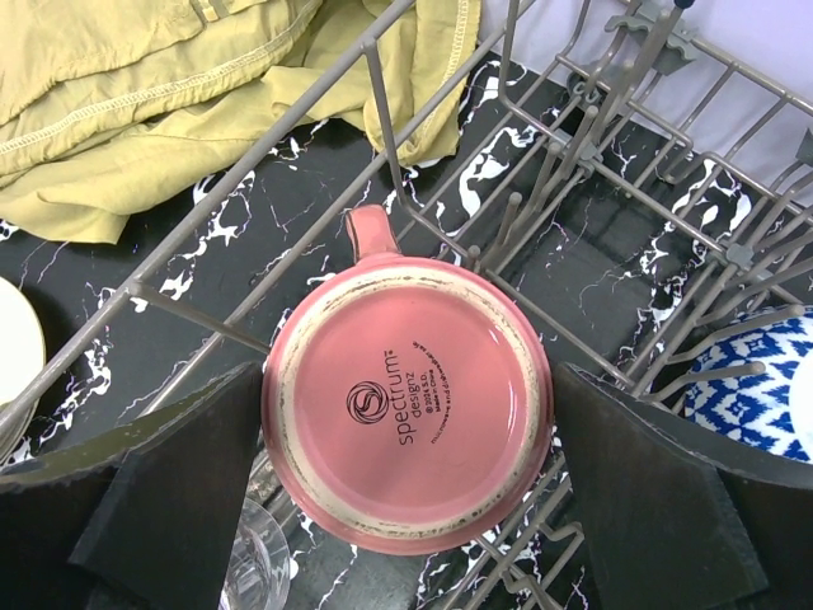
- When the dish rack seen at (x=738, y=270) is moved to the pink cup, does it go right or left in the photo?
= left
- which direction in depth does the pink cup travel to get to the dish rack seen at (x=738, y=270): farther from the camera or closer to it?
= farther
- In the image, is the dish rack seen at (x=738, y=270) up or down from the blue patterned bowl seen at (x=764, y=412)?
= up
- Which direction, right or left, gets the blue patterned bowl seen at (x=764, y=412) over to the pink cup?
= left
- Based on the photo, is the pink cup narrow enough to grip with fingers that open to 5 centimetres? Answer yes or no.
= no
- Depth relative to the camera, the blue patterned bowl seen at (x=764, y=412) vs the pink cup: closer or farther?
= farther
